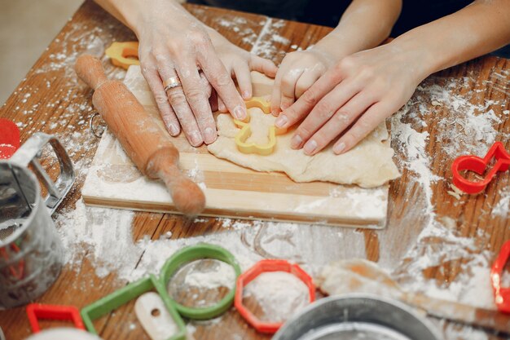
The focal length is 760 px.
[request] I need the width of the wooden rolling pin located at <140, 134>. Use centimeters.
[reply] Looks like 4.4 cm.
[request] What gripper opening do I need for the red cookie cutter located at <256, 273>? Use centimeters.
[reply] I'd estimate 7.7 cm.
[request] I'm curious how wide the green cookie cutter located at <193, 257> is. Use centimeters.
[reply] That'd be about 7.8 cm.
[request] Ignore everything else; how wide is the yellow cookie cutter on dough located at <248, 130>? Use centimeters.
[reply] Around 6.5 cm, I'd say.
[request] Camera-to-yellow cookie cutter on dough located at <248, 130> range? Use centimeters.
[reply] Roughly 91.0 cm from the viewpoint.
